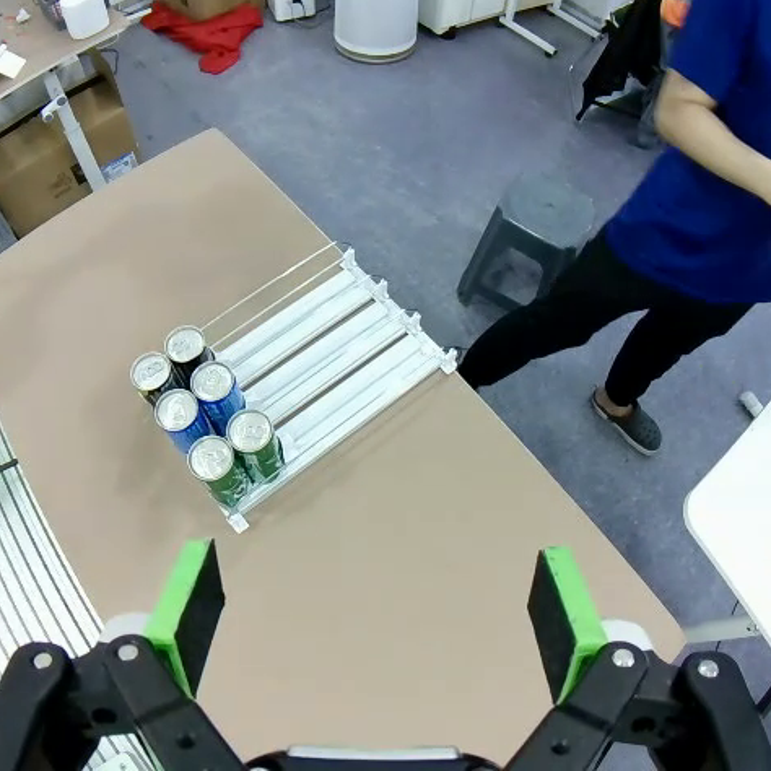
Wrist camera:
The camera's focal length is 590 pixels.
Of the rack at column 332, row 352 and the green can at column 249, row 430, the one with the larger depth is the rack.
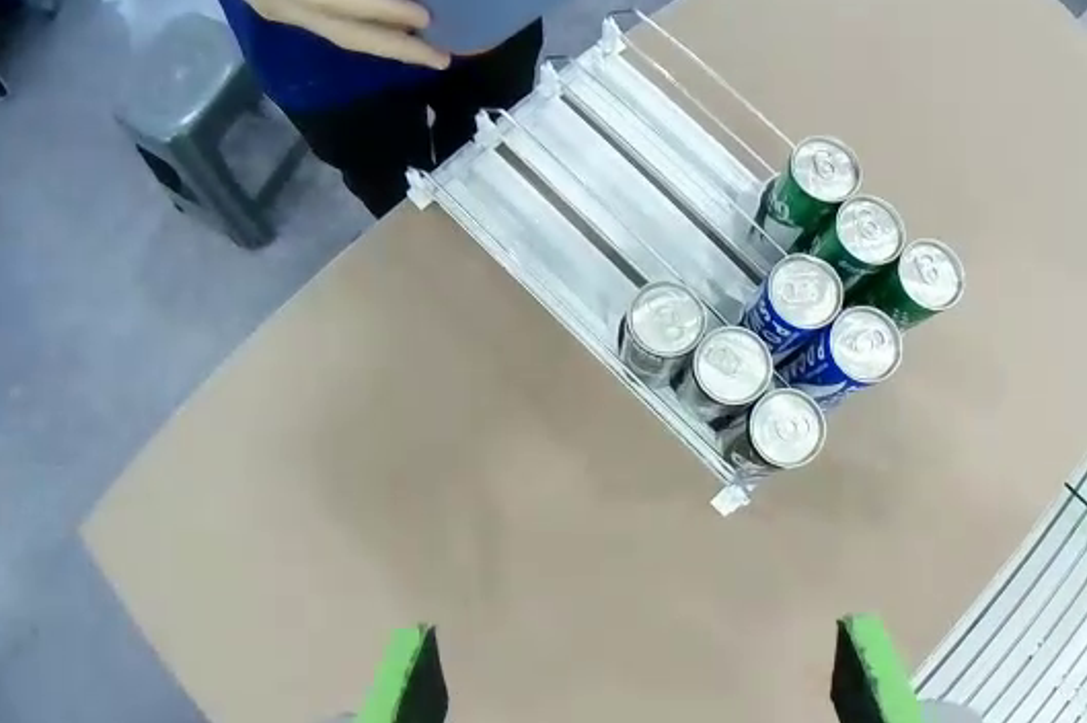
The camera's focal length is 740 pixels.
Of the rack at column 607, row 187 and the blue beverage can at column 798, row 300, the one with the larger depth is the rack.
